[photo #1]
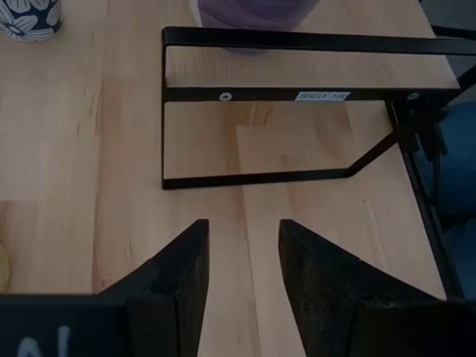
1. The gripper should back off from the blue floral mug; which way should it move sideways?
right
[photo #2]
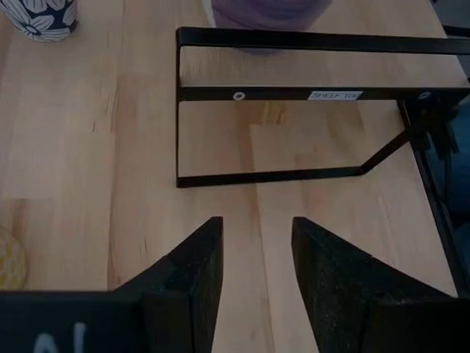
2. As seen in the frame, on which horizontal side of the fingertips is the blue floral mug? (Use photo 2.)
left
